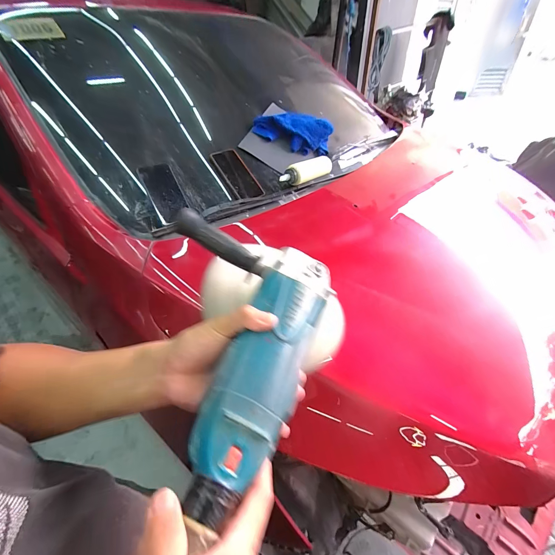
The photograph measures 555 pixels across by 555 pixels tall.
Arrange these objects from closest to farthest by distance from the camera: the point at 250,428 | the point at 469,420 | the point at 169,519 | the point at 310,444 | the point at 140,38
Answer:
the point at 169,519
the point at 250,428
the point at 310,444
the point at 469,420
the point at 140,38

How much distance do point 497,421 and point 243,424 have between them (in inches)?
17.91

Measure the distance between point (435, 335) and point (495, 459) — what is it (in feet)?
0.64

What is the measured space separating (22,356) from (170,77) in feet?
5.88

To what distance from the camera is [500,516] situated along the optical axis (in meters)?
0.64

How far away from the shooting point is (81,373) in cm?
28.6

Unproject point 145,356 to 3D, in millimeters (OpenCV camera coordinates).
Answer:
(-138, 82, 292)

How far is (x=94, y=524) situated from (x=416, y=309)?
1.744 ft

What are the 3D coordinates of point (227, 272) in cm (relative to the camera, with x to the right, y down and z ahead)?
(-7.9, -0.8, 44.1)

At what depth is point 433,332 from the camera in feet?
1.67

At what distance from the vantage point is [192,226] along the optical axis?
13.90 inches

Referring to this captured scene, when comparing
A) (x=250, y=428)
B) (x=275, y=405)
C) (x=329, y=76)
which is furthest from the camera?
(x=329, y=76)

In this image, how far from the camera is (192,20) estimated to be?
3.700 feet

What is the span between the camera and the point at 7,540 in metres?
0.18

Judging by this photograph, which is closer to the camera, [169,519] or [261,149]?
[169,519]

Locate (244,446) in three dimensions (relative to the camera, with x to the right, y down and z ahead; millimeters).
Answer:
(-26, 131, 218)

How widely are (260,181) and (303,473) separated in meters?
0.74

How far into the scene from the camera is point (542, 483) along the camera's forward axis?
418 mm

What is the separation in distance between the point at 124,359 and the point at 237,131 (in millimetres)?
990

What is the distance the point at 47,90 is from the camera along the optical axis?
1.09m

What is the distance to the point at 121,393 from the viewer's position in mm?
282

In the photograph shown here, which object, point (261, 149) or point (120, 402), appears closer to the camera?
point (120, 402)
